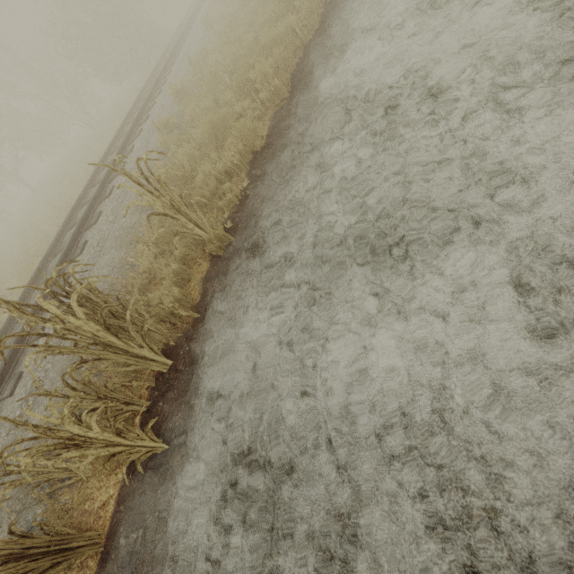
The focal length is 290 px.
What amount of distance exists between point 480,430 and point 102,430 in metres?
3.04

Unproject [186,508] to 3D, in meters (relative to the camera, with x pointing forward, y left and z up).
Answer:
(2.76, 0.96, -2.13)

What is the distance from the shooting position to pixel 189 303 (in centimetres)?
416

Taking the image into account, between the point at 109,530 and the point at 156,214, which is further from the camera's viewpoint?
the point at 156,214

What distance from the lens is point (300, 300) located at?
126 inches

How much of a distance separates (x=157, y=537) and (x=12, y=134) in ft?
91.5

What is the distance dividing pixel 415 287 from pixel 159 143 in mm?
7518

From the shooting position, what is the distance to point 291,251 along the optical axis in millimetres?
3652

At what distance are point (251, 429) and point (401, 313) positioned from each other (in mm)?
1791

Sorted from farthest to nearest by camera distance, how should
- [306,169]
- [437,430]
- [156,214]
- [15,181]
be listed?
[15,181] → [306,169] → [156,214] → [437,430]

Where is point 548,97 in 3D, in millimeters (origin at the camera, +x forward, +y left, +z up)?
(2721, -2478, 1798)

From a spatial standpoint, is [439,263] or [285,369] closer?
[439,263]

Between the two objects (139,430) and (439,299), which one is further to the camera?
(139,430)

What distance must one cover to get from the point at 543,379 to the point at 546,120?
2.38 metres

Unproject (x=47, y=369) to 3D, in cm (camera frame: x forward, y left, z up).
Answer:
(460, 383, -132)

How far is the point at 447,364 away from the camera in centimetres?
216

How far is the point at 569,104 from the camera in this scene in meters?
2.57

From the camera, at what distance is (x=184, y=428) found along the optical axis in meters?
3.20

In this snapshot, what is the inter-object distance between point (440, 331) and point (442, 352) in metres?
0.17

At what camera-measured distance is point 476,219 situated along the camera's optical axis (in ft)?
8.39

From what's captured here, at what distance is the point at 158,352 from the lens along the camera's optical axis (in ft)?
12.0

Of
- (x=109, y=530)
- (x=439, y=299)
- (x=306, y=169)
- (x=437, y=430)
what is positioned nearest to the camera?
(x=437, y=430)

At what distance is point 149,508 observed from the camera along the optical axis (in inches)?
116
